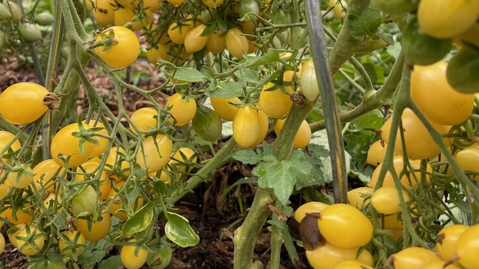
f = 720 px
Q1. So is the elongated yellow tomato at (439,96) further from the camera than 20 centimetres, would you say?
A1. Yes.

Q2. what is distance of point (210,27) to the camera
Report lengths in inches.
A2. About 27.3 inches.

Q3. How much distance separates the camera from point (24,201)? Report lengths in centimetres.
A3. Estimated at 56.1 centimetres.

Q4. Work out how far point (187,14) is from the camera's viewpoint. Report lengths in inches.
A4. About 28.6 inches from the camera.

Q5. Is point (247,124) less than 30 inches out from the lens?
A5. Yes.

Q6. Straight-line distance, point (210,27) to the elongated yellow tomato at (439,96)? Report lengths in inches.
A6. Somewhere around 12.5 inches.

